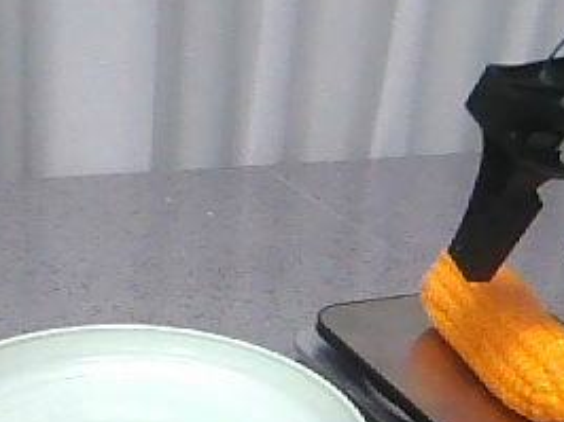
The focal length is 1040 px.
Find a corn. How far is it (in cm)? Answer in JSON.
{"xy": [497, 325], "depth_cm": 48.1}
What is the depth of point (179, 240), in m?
0.691
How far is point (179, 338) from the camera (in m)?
0.513
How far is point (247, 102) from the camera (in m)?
0.823
